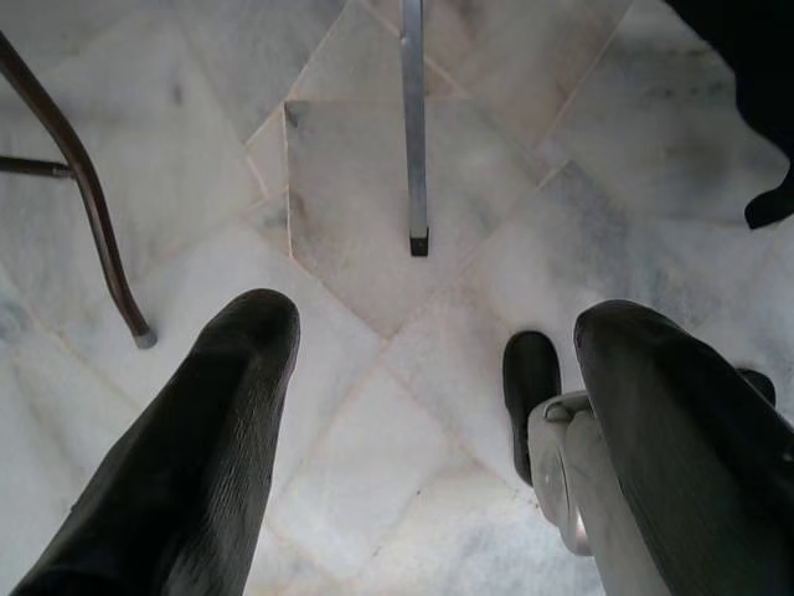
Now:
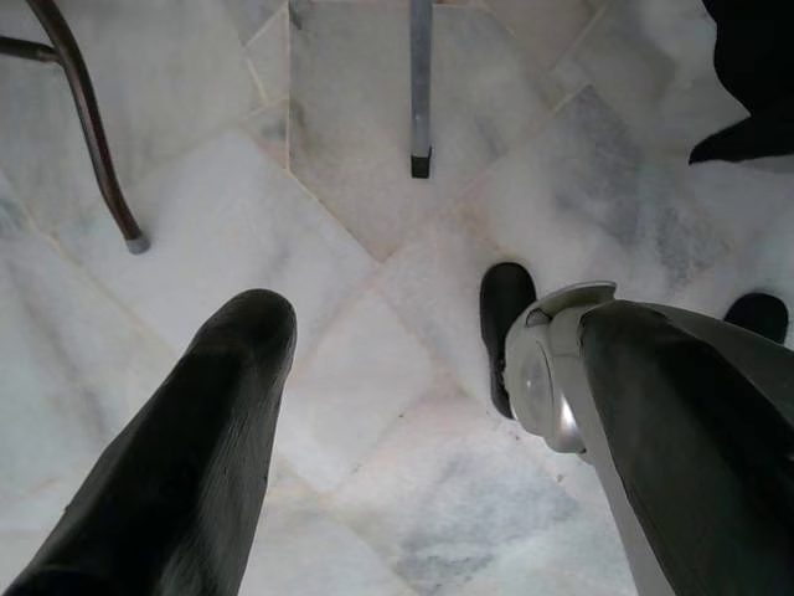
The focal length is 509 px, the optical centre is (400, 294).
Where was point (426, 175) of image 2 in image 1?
[425, 254]
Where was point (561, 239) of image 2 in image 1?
[559, 305]
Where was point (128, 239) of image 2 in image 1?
[135, 334]
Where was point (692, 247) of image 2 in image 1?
[685, 304]
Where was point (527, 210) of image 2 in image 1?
[525, 280]
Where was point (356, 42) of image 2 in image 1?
[350, 135]
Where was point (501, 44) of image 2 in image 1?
[486, 128]
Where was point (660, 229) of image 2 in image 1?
[653, 288]
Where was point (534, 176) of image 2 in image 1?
[528, 248]
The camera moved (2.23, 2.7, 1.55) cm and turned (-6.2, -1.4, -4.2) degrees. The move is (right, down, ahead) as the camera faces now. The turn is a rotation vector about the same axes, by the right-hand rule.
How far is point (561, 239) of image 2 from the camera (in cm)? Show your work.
Same point in image 1: (559, 305)
Lens distortion: small
Without the rotation = (559, 305) rotated by (6.2, 1.4, 4.2) degrees = (574, 262)
Shift in y = 262 - 239 = 23 px
Pixels from centre = 262 - 294 = -32 px
Depth = (focal length × move down - pixels from centre × move ahead) / shift = (509 × 2.7 - (-32) × 1.55) / 23 = (1374.3 - (-49.6)) / 23 = 1423.9 / 23 = 61.9 cm
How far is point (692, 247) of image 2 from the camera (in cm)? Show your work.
Same point in image 1: (685, 304)
Lens distortion: small
Without the rotation = (685, 304) rotated by (6.2, 1.4, 4.2) degrees = (703, 270)
Shift in y = 270 - 247 = 23 px
Pixels from centre = 270 - 294 = -24 px
Depth = (focal length × move down - pixels from centre × move ahead) / shift = (509 × 2.7 - (-24) × 1.55) / 23 = (1374.3 - (-37.2)) / 23 = 1411.5 / 23 = 61.4 cm
